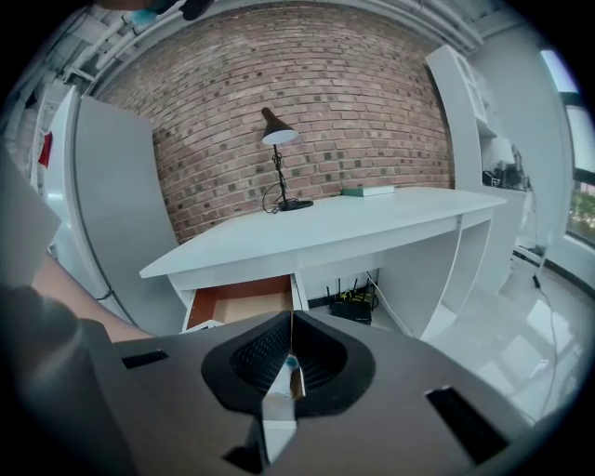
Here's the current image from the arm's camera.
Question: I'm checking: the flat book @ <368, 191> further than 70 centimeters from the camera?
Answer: no

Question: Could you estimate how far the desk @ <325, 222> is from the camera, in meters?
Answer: 0.280 meters

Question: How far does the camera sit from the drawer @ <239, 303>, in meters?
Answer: 0.394 meters

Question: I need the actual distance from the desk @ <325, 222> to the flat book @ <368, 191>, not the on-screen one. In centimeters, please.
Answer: 38.8 centimeters

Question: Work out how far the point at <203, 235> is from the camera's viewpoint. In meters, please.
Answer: 0.449 meters

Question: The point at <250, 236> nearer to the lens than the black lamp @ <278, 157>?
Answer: yes

